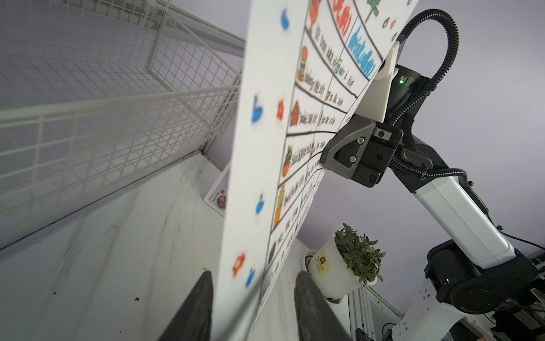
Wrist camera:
How far is pixel (26, 290) from where the picture was taken? Answer in a sentence. I'd say 11.4 inches.
From the camera's point of view, which is nearer: pixel (348, 210) or pixel (486, 311)? Tell me briefly. Pixel (486, 311).
Now find how far pixel (26, 290) is from pixel (395, 144). Tell me briefly. Looks like 21.2 inches.
